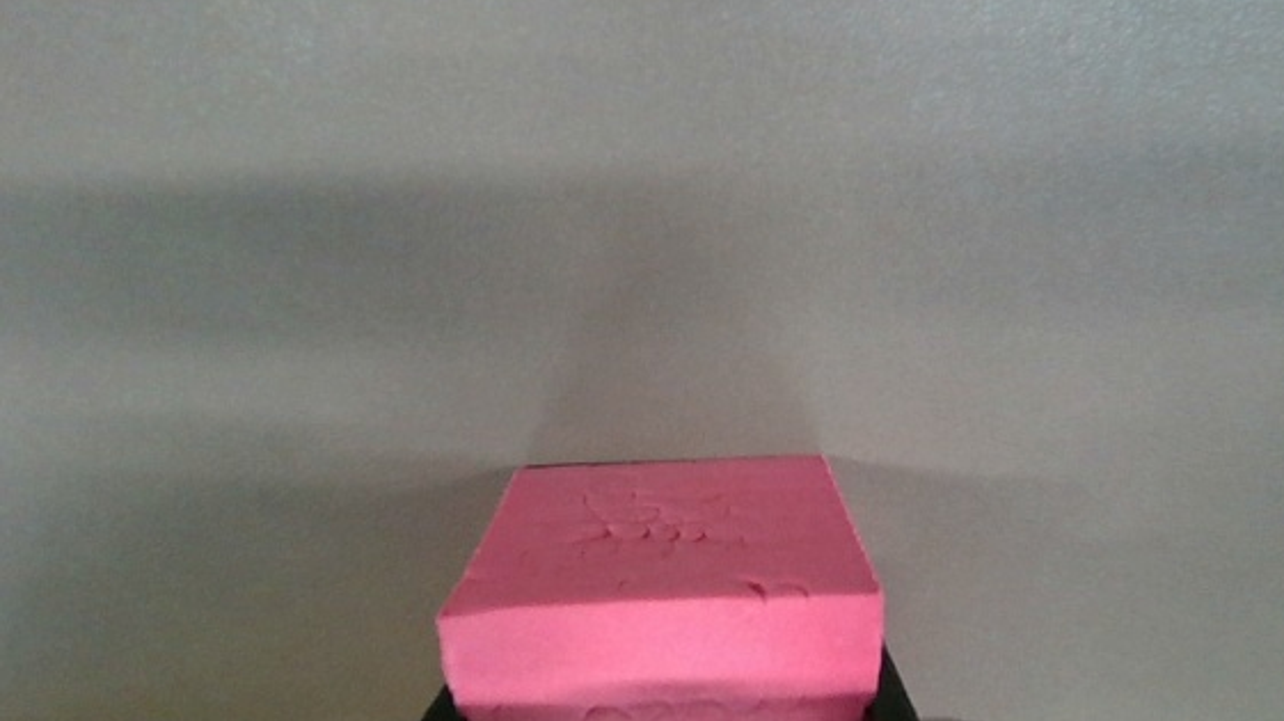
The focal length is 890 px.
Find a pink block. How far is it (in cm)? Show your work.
Position in the image: (658, 628)
Opposite edges: (447, 674), (877, 674)
Size in pixels = 877 − 447 = 430 px
Actual size ≈ 6.0 cm
Distance = focal length × actual size / size in pixels = 890 × 6.0 / 430 = 12.4 cm
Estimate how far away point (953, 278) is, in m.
0.168
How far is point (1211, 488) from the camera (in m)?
0.180
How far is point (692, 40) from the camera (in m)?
0.155
